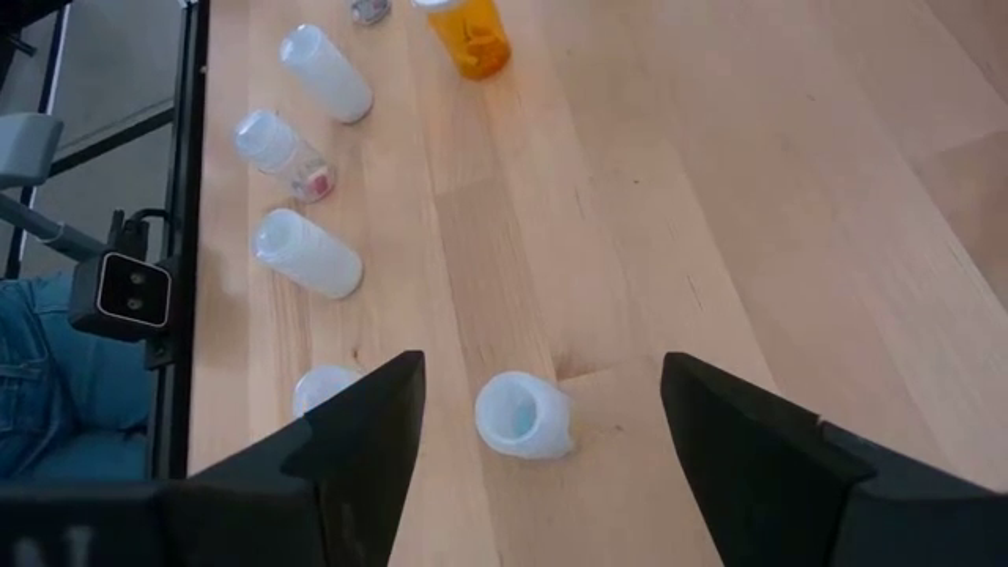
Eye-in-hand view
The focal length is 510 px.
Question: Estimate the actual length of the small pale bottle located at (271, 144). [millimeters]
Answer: about 66 millimeters

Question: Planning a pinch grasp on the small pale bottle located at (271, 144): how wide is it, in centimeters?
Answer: about 2.9 centimeters

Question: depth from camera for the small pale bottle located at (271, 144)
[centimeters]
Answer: about 30.1 centimeters

